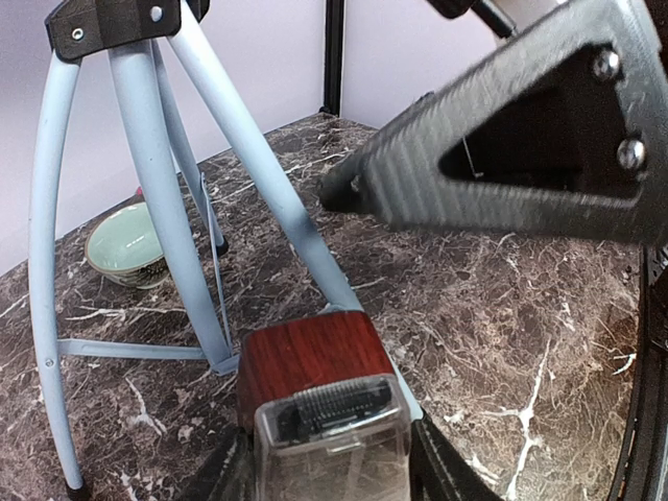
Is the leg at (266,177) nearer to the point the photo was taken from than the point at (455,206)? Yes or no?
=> no
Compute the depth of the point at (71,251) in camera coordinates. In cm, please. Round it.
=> about 41 cm
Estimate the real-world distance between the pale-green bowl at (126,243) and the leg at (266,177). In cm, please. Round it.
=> about 30 cm
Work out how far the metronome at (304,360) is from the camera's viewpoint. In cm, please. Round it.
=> about 9 cm
